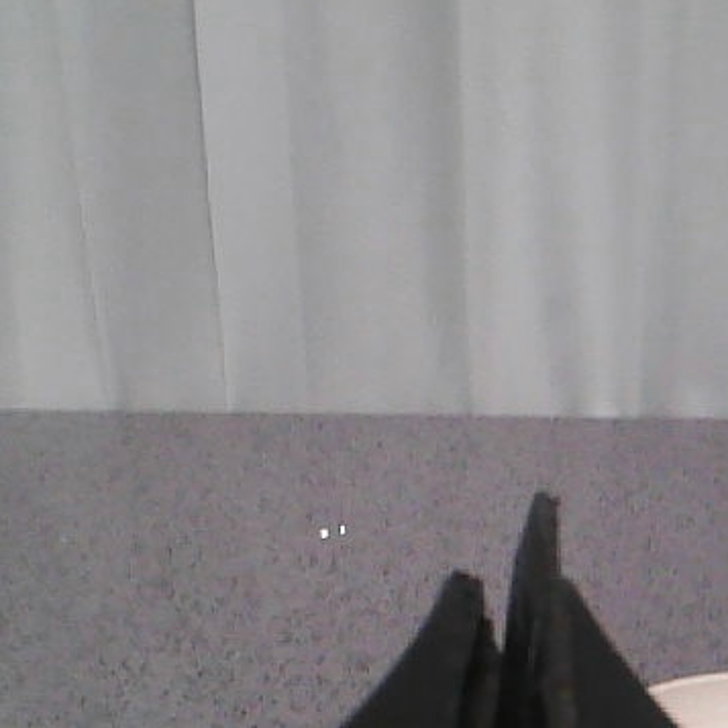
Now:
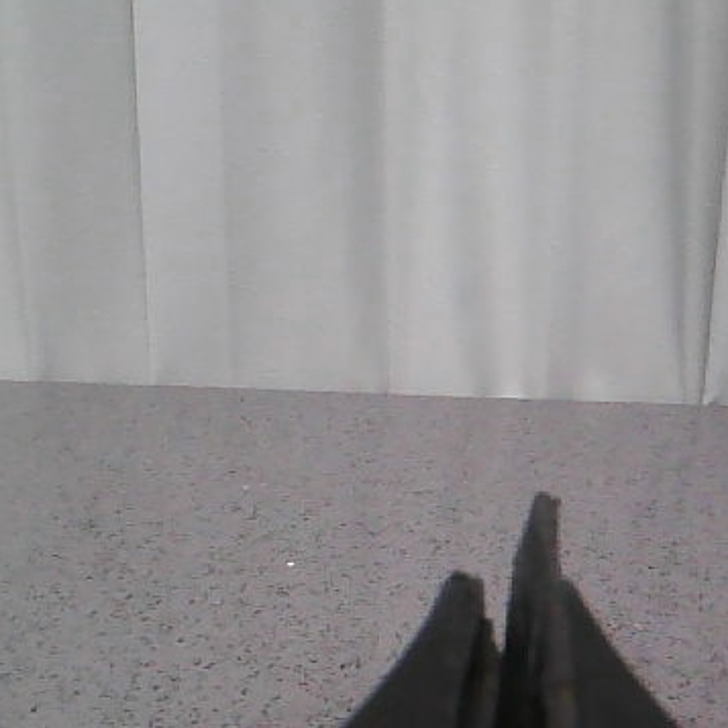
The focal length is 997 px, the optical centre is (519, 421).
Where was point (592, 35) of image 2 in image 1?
[686, 24]
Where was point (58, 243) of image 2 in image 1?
[130, 271]
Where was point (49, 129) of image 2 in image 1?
[116, 154]
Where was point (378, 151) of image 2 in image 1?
[455, 162]
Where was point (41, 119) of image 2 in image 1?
[108, 143]
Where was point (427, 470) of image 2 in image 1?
[514, 507]
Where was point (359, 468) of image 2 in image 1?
[442, 506]
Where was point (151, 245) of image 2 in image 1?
[224, 270]
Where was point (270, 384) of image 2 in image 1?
[349, 408]
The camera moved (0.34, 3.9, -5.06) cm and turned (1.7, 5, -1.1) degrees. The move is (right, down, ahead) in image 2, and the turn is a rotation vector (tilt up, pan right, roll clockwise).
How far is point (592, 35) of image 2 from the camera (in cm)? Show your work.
Same point in image 1: (686, 24)
Lens distortion: small
With the camera's turn undone = (686, 24) rotated by (-1.7, -5, 1.1) degrees = (603, 64)
Parallax in y = 64 − 35 = 29 px
Pixels from centre = 64 − 421 = -357 px
Depth = (focal length × move down − pixels from centre × move ahead) ÷ parallax = (997 × 3.9 − (-357) × (-5.06)) ÷ 29 = (3888.3 − 1806.42) ÷ 29 = 2081.88 ÷ 29 = 71.8 cm
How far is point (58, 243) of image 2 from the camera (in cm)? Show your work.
Same point in image 1: (130, 271)
Lens distortion: small
With the camera's turn undone = (130, 271) rotated by (-1.7, -5, 1.1) degrees = (31, 287)
Parallax in y = 287 − 243 = 44 px
Pixels from centre = 287 − 421 = -134 px
Depth = (focal length × move down − pixels from centre × move ahead) ÷ parallax = (997 × 3.9 − (-134) × (-5.06)) ÷ 44 = (3888.3 − 678.04) ÷ 44 = 3210.26 ÷ 44 = 73.0 cm
